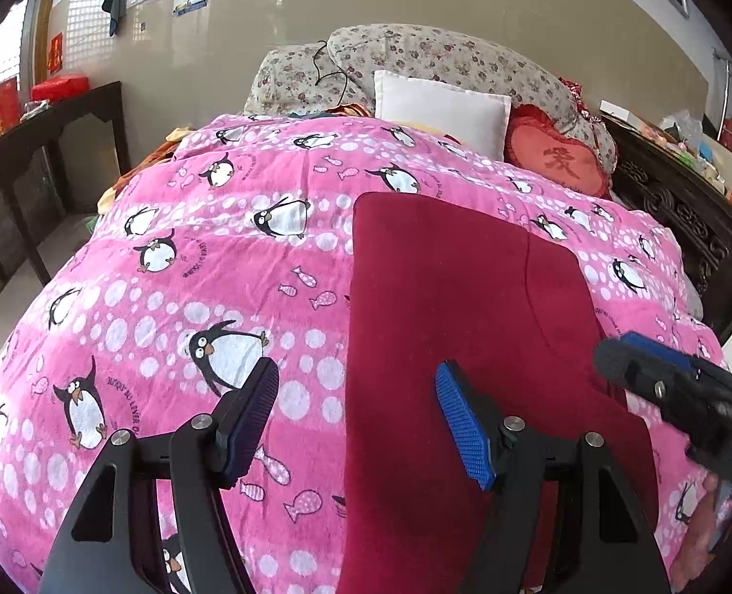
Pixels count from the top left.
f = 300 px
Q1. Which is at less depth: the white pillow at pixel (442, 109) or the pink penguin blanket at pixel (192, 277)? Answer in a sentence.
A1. Comparing how far the white pillow at pixel (442, 109) and the pink penguin blanket at pixel (192, 277) are from the camera, the nearer is the pink penguin blanket.

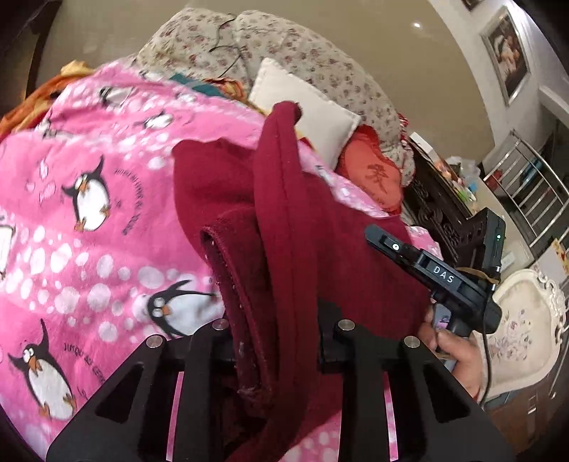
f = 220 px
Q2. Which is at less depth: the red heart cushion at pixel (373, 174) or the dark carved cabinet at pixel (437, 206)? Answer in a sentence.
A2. Comparing how far the red heart cushion at pixel (373, 174) and the dark carved cabinet at pixel (437, 206) are from the camera, the nearer is the red heart cushion.

